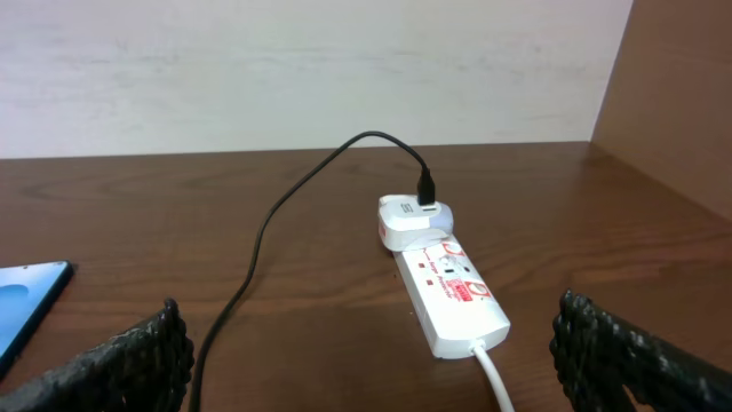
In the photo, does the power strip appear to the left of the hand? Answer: no
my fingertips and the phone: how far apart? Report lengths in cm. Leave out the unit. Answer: 37.1
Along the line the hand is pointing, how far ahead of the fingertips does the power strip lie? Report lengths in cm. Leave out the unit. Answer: 15.2
